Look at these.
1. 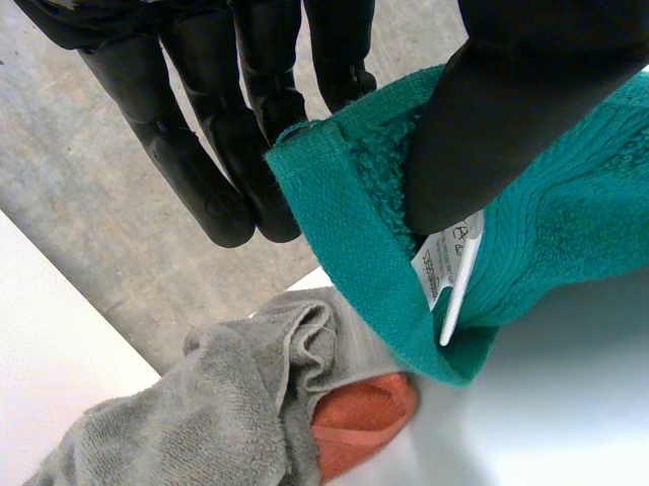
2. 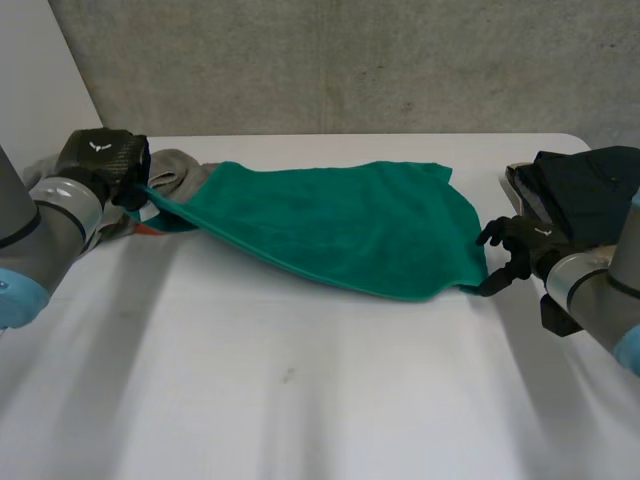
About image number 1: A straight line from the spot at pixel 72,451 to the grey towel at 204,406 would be 10.0cm long.
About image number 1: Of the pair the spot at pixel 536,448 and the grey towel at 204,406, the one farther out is the grey towel at 204,406.
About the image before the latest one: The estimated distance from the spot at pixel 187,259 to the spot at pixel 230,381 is 36.8cm.
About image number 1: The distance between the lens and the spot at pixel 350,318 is 35.6cm.
